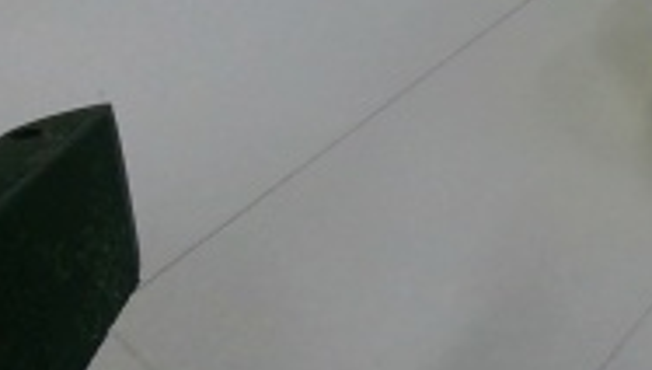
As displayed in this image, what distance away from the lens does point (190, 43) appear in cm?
23.6

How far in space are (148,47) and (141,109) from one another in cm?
2.7

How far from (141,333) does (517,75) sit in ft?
0.419

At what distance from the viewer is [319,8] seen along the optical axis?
245mm

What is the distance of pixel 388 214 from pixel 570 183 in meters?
0.049

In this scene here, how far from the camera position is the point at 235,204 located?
195 millimetres

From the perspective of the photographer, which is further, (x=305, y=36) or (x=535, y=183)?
(x=305, y=36)

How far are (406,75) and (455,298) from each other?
0.077m

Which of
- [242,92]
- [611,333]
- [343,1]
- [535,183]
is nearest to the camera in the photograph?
[611,333]

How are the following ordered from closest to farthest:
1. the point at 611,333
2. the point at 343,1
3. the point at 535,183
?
the point at 611,333 < the point at 535,183 < the point at 343,1

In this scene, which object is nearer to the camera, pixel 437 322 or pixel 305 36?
pixel 437 322

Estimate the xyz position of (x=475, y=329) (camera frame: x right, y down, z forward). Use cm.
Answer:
(3.4, 3.3, 16.8)

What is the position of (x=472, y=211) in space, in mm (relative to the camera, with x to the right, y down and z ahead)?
(38, 7, 190)

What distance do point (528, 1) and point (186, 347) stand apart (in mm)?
155

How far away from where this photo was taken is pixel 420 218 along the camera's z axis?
7.46 inches

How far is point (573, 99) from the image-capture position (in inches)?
8.46

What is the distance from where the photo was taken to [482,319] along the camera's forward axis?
0.558ft

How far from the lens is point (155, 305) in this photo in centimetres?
17.7

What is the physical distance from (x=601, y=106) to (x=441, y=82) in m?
0.047

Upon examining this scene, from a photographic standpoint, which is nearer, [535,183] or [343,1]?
[535,183]

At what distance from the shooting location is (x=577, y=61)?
22.5cm

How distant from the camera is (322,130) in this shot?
0.691ft

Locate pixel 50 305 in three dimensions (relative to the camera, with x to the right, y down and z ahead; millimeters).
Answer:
(-27, 12, 80)
